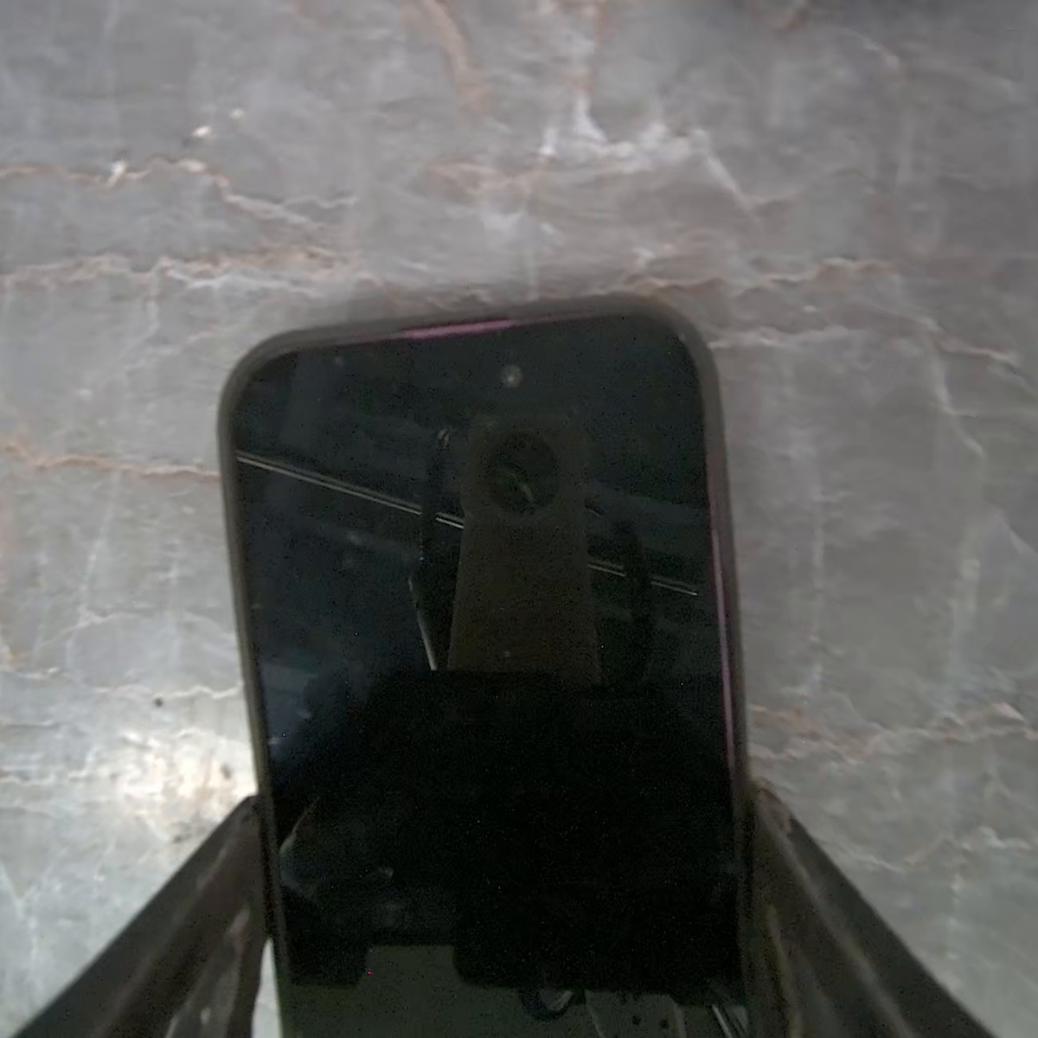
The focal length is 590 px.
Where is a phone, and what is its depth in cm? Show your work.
Position in the image: (561, 538)
Edge pixels: (249, 702), (736, 660)
Size in pixels = sqrt((736 - 249)**2 + (702 - 660)**2) = 489 px
Actual size ~ 7.5 cm
Depth = focal length * actual size / size in pixels = 590 * 7.5 / 489 = 9.0 cm
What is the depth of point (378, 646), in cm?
9.0
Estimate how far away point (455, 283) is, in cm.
9.8
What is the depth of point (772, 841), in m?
0.084
